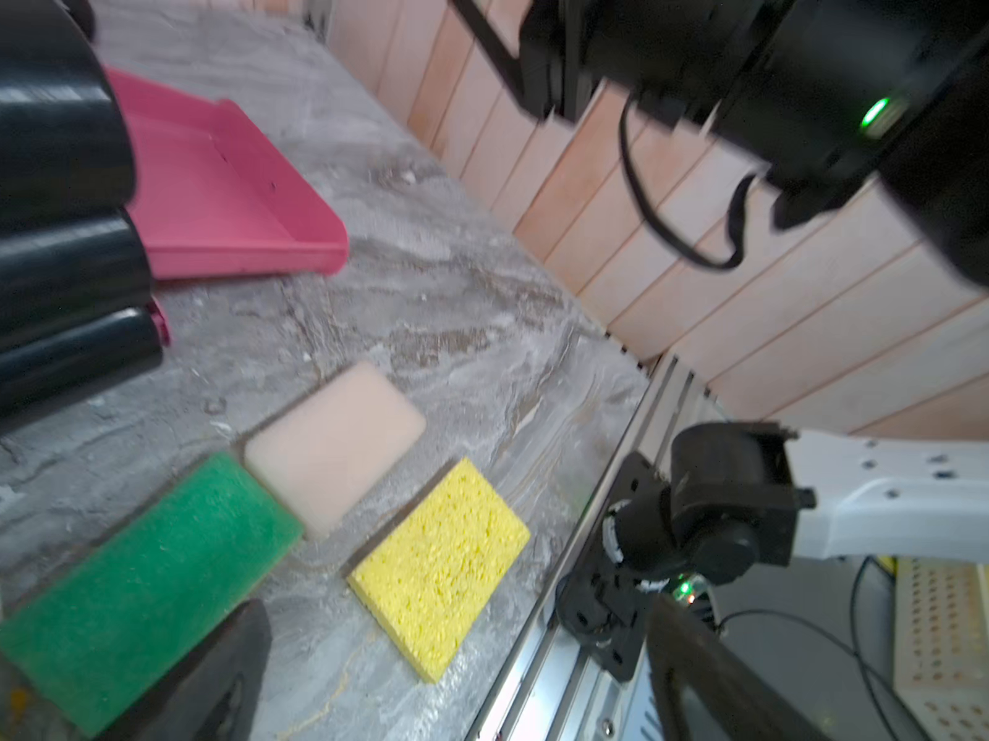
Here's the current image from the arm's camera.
Would a small rightward shift of the gripper, as seen by the wrist camera, take it away from or toward the green sponge at (97, 639)? -> away from
Dragging the mouse pointer from the green sponge at (97, 639) to the yellow sponge at (426, 580) in this image, which way would it move, left or right? -> right
